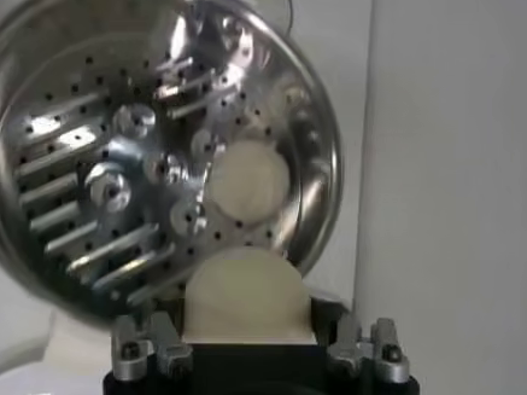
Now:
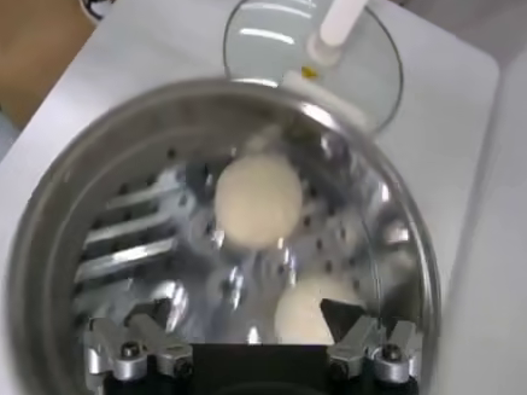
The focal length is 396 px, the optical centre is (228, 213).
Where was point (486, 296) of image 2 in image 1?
[391, 166]
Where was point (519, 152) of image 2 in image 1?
[396, 46]
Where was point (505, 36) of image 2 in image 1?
out of view
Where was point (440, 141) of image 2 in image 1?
[333, 51]
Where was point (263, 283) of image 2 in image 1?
[195, 161]
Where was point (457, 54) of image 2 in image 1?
out of view
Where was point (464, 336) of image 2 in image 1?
[380, 204]
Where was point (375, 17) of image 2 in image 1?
out of view
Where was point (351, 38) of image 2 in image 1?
out of view
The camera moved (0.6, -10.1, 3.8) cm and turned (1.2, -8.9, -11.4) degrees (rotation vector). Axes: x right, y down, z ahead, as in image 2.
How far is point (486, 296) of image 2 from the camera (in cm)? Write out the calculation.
In image 1: (391, 166)
Lens distortion: small
Corrected for the turn = (391, 166) rotated by (-1.2, 8.9, 11.4) degrees = (474, 213)
Disparity in y = 213 - 296 = -83 px
Pixels from centre = 213 - 213 = 0 px
Depth = (focal length · move down - pixels from centre · move ahead) / disparity = (396 · (-10.1) - 0 · 3.8) / (-83) = (-3999.6 - 0) / (-83) = -3999.6 / (-83) = 48.2 cm
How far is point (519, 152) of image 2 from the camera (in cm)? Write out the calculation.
In image 1: (396, 46)
Lens distortion: small
Corrected for the turn = (396, 46) rotated by (-1.2, 8.9, 11.4) degrees = (505, 87)
Disparity in y = 87 - 152 = -65 px
Pixels from centre = 87 - 213 = -126 px
Depth = (focal length · move down - pixels from centre · move ahead) / disparity = (396 · (-10.1) - (-126) · 3.8) / (-65) = (-3999.6 - (-478.8)) / (-65) = -3520.8 / (-65) = 54.2 cm
